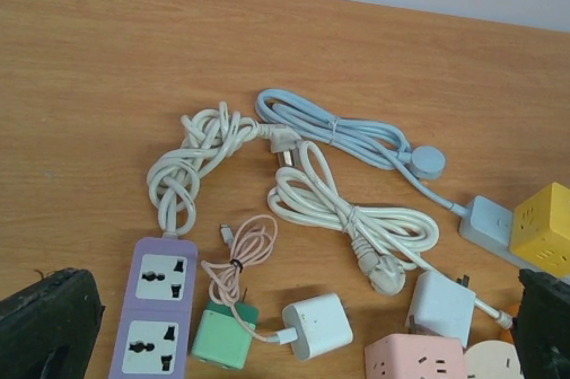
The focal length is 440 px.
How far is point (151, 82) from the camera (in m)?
0.474
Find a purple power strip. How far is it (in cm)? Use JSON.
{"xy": [151, 318], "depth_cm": 31.5}
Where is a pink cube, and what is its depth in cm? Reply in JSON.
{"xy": [419, 375], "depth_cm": 31.3}
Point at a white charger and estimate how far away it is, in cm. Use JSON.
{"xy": [318, 326], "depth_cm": 34.2}
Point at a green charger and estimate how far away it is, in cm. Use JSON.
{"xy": [222, 342], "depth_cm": 32.2}
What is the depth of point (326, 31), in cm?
60.3
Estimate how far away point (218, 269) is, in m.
0.353
